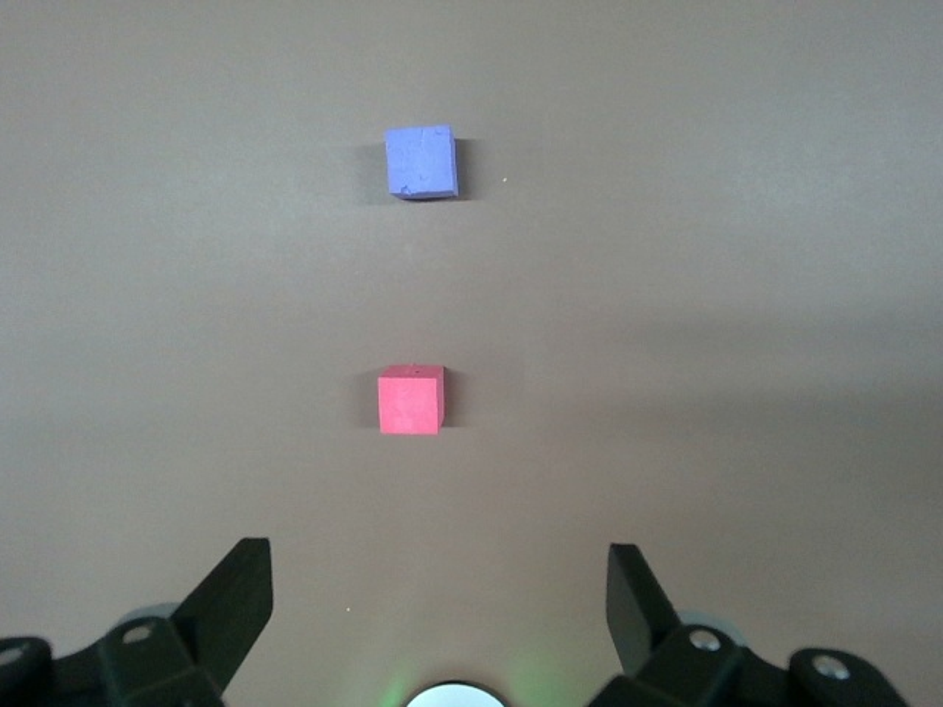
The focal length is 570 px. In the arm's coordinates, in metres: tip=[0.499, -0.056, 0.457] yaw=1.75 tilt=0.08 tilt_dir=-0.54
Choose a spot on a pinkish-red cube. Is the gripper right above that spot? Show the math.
Pinkish-red cube: at (408, 401)
Where the gripper would land: (488, 354)
Offset right in the picture ≈ -0.079 m
Offset up in the picture ≈ -0.039 m
Picture right, in the arm's axes = (cos(yaw), sin(yaw)) = (cos(1.75), sin(1.75)) = (-0.178, 0.984)
Picture up, in the arm's axes = (-sin(yaw), cos(yaw)) = (-0.984, -0.178)
Move = offset right · picture right + offset up · picture up = -0.079 · (-0.178, 0.984) + (-0.039) · (-0.984, -0.178) = (0.052, -0.071) m
Goal = tip + move = (0.499, -0.056) + (0.052, -0.071) = (0.551, -0.127) m
Distance to move = √(0.052² + (-0.071)²) = 0.088 m
Lined up (within 0.02 m)? 0.088 ≥ 0.02, so no
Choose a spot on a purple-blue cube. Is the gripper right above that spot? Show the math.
Purple-blue cube: at (420, 161)
Where the gripper would land: (488, 354)
Offset right in the picture ≈ -0.058 m
Offset up in the picture ≈ 0.192 m
Picture right, in the arm's axes = (cos(yaw), sin(yaw)) = (cos(1.75), sin(1.75)) = (-0.178, 0.984)
Picture up, in the arm's axes = (-sin(yaw), cos(yaw)) = (-0.984, -0.178)
Move = offset right · picture right + offset up · picture up = -0.058 · (-0.178, 0.984) + 0.192 · (-0.984, -0.178) = (-0.179, -0.091) m
Goal = tip + move = (0.499, -0.056) + (-0.179, -0.091) = (0.320, -0.147) m
Distance to move = √((-0.179)² + (-0.091)²) = 0.201 m
Lined up (within 0.02 m)? 0.201 ≥ 0.02, so no
